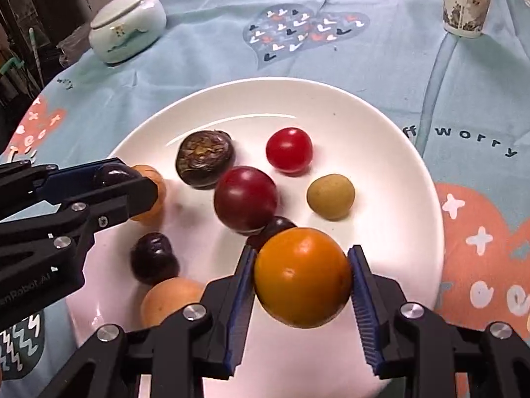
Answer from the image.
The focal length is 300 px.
With x increasing to the right across the image, is the x-coordinate of the small tan round fruit @ (331,195) less than that of the small dark fruit @ (154,261)? no
Cropping slivers off the image's lower edge, which object is lost sooner, the small dark fruit @ (154,261) or the small tan round fruit @ (331,195)? the small dark fruit
Suppose the small dark fruit @ (154,261) leans over sideways onto the small tan round fruit @ (331,195). Which side of the small dark fruit @ (154,261) should be propped, right or left, camera's view? right
